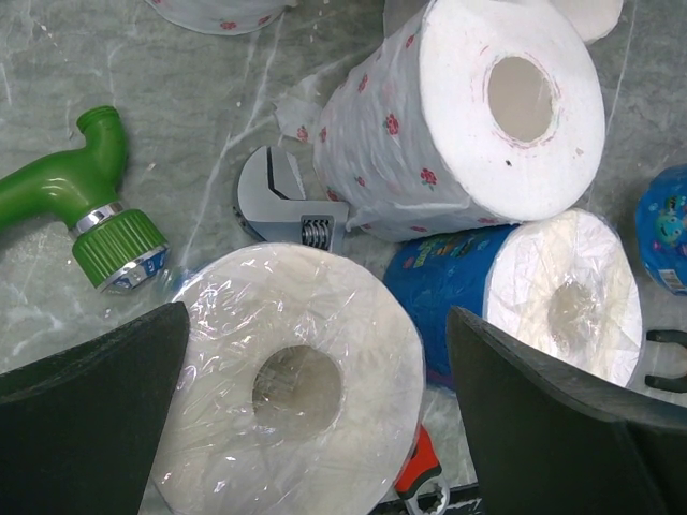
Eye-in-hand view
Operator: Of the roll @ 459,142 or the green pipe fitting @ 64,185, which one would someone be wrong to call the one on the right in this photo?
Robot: the green pipe fitting
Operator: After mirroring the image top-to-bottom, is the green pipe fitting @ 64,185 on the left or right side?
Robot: left
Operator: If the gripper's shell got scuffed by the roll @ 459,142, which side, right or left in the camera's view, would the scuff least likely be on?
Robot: left
